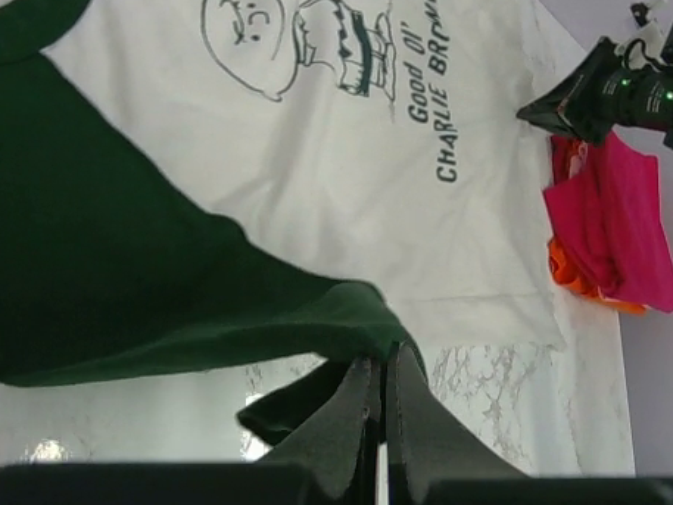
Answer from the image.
Input: Judging by depth only, is the point at <326, 49> nearer to the viewer than the point at <283, 258>?
Output: no
Input: So how far away from us is the point at <417, 392> in this picture?
Output: ~10.6 centimeters
Input: Give the depth of the point at <86, 377> relative to the camera.
Output: ~29.1 centimeters
Input: Please estimate how far the point at <326, 49> lies from the point at <648, 199>.
Output: ~56.4 centimeters
Input: Can you see whether the point at <654, 62> or the point at <145, 24> is farther from the camera?
Output: the point at <654, 62>
Input: Can you measure the point at <654, 62> to the point at <86, 377>?
Output: ~58.4 centimeters
